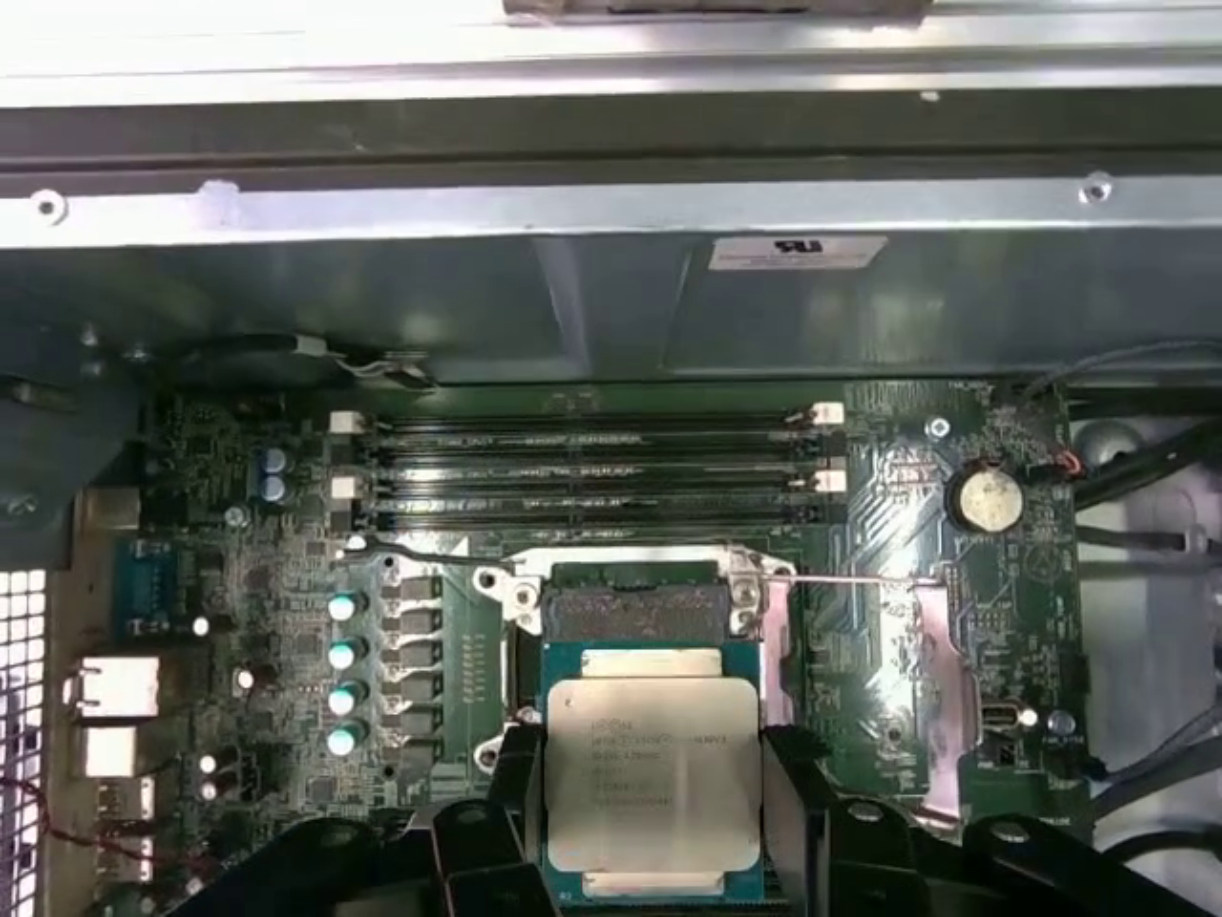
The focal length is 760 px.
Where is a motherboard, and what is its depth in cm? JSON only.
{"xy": [367, 581], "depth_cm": 24.4}
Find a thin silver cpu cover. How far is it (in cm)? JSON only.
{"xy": [652, 768], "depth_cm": 15.2}
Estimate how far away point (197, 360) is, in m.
0.193
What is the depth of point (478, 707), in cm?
24.0
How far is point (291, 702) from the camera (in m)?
0.241
